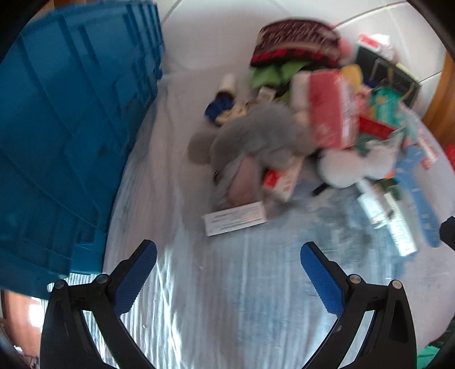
Compute the position of the grey plush toy relative to the camera in m. Axis convention: x right, y down, z forward.
=> (0.033, -0.065, 0.196)
